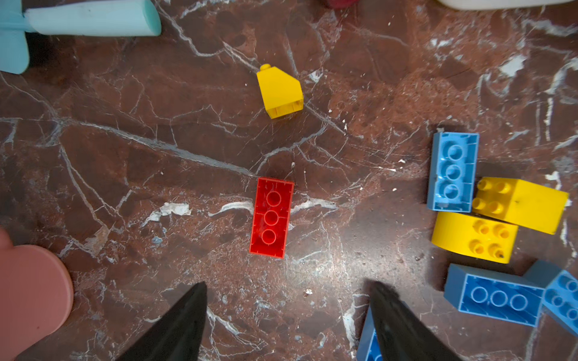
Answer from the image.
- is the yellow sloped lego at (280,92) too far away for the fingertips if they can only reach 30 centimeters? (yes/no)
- No.
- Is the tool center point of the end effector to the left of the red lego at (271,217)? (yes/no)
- No.
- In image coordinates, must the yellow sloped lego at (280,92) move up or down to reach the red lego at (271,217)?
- Down.
